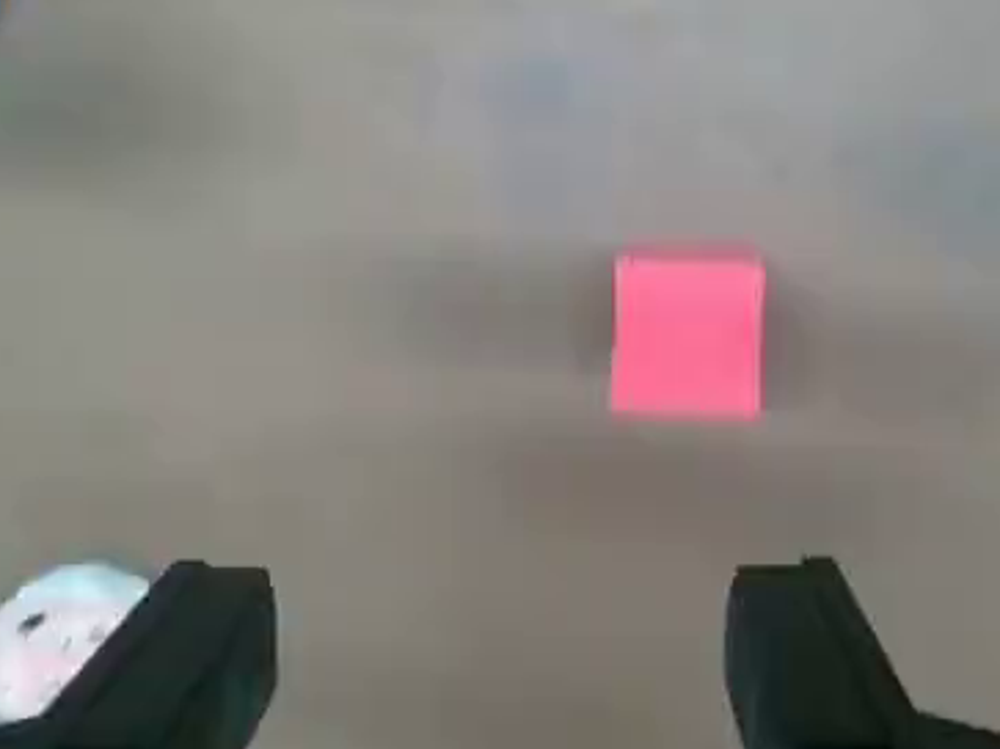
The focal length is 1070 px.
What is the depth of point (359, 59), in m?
0.544
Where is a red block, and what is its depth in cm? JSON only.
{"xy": [687, 359], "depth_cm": 42.2}
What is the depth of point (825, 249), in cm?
53.5
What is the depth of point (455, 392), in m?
0.557
